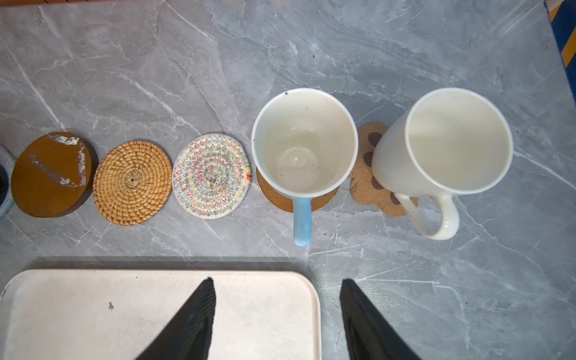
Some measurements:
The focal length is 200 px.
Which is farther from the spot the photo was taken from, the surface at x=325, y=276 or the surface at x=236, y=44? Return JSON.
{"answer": "surface at x=236, y=44"}

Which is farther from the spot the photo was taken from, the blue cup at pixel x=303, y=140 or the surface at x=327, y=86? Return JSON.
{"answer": "surface at x=327, y=86"}

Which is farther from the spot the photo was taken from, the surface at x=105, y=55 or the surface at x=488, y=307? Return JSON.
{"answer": "surface at x=105, y=55"}

